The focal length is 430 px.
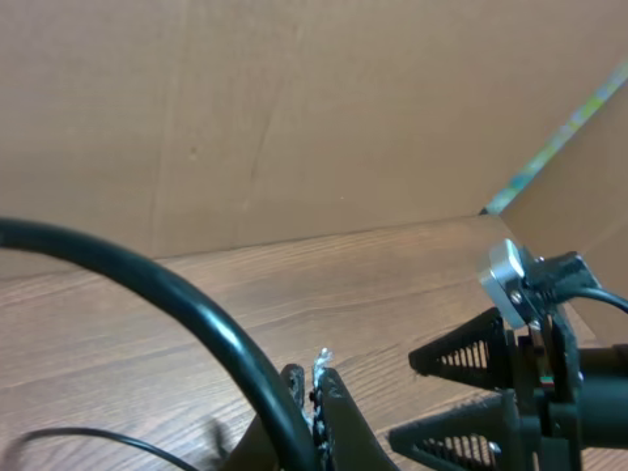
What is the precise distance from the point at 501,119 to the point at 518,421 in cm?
72.7

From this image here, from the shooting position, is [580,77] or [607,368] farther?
[580,77]

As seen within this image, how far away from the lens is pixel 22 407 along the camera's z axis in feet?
1.733

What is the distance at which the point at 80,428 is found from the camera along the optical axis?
0.534 metres

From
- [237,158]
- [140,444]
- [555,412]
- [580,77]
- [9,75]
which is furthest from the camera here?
[580,77]

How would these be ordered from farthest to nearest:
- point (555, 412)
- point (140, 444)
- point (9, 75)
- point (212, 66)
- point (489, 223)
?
point (489, 223)
point (140, 444)
point (212, 66)
point (9, 75)
point (555, 412)

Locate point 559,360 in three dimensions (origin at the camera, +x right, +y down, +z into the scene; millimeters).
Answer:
(138, 71, 237)

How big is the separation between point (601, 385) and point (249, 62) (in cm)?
46.8

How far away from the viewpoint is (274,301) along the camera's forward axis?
74.7 cm

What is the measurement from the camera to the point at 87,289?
0.653 m

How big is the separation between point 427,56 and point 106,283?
0.598 metres

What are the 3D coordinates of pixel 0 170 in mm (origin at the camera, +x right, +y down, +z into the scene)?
(-365, -75, 492)

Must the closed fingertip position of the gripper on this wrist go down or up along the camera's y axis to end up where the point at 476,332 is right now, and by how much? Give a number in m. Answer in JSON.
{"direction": "down", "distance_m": 0.037}

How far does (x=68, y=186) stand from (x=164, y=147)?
13.1cm

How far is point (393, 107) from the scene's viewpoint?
2.211 ft

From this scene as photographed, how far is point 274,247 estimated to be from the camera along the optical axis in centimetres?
82.5

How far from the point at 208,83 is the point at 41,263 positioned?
1.238ft

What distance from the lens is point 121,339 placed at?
2.037 ft

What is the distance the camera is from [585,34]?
0.711 m

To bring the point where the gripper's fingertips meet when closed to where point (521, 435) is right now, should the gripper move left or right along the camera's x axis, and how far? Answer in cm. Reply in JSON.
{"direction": "right", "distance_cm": 10.5}

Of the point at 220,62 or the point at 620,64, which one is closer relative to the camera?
the point at 220,62

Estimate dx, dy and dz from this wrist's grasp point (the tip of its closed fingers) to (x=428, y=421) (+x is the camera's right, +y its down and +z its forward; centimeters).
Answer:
(6.8, 7.6, 15.4)

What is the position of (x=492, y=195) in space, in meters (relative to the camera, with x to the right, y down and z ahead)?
(0.449, -0.100, 1.065)

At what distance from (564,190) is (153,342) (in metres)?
0.938

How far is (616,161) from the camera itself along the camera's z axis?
0.886 m

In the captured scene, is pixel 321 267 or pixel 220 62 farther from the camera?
pixel 321 267

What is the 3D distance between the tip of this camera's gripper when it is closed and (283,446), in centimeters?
3.5
